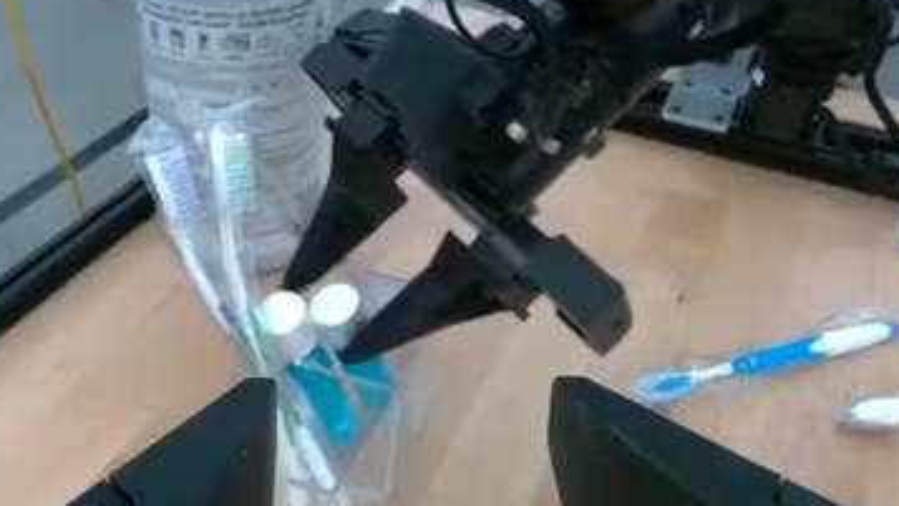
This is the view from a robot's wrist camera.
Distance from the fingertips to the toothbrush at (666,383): 372 mm.
